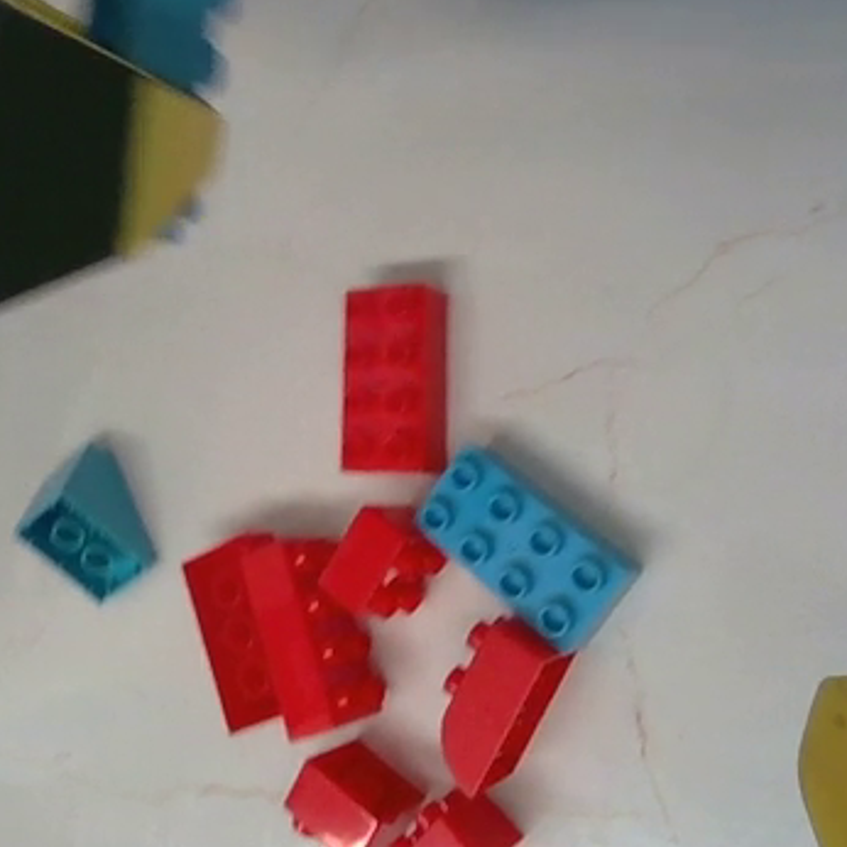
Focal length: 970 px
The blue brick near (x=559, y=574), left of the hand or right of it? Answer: Right.
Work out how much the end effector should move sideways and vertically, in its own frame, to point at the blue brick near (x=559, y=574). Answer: Right by 0.06 m / down by 0.11 m.
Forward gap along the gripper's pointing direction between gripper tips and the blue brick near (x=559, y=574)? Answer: 0.16 m.
